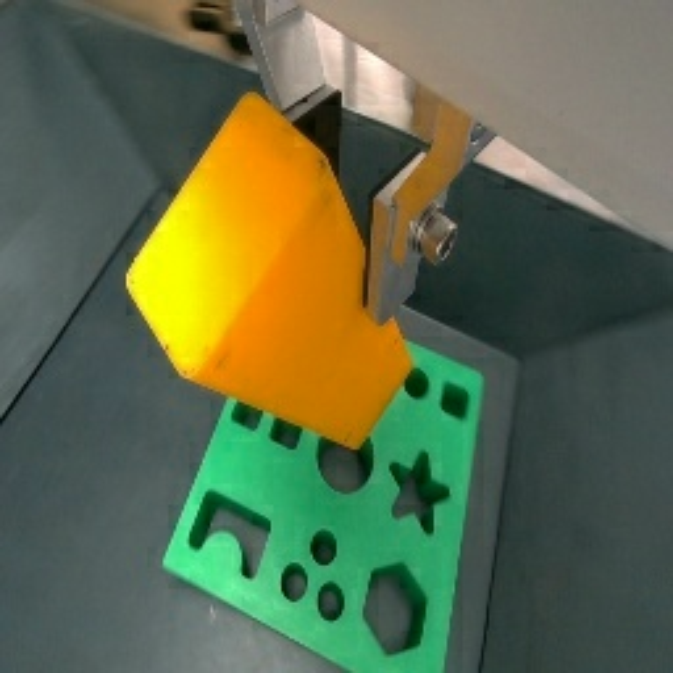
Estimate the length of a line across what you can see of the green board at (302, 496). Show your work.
Physical size ≈ 23.6 cm
Endpoints: (196, 482), (464, 519)
Size in pixels = sqrt((464 - 196)^2 + (519 - 482)^2) = 271 px
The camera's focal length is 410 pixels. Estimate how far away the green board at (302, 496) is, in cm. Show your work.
Distance from the camera = focal length * physical size / size in pixels = 410 * 23.6 / 271 = 35.7 cm
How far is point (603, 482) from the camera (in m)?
0.352
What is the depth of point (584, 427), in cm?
38.7
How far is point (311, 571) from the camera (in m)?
0.335
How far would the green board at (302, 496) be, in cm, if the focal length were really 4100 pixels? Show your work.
Distance from the camera = focal length * physical size / size in pixels = 4100 * 23.6 / 271 = 357.0 cm
